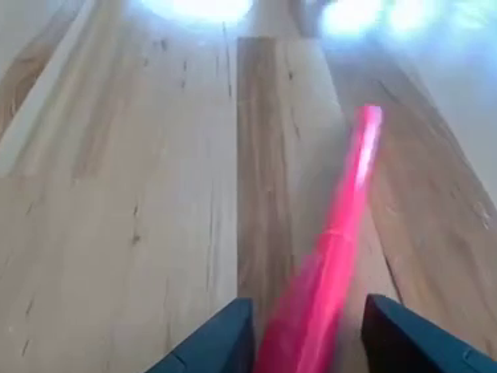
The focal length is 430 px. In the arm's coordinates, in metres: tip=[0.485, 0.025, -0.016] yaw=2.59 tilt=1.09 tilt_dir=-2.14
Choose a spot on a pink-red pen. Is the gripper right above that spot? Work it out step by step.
Pink-red pen: pixel (328, 271)
Spot straight below the gripper: (309, 315)
Gap right in the image ≈ 0.002 m
Gap up in the image ≈ 0.001 m
Image right, in the arm's axes = (cos(yaw), sin(yaw)) = (cos(2.59), sin(2.59)) = (-0.852, 0.524)
Image up, in the arm's axes = (-sin(yaw), cos(yaw)) = (-0.524, -0.852)
Move = gap right × image right + gap up × image up = 0.002 × (-0.852, 0.524) + 0.001 × (-0.524, -0.852) = (-0.002, 0.000) m
New position = tip + move = (0.485, 0.025) + (-0.002, 0.000) = (0.483, 0.025) m
Distance to move = √((-0.002)² + 0.000²) = 0.002 m
Lined up (within 0.02 m)? 0.002 < 0.02, so yes
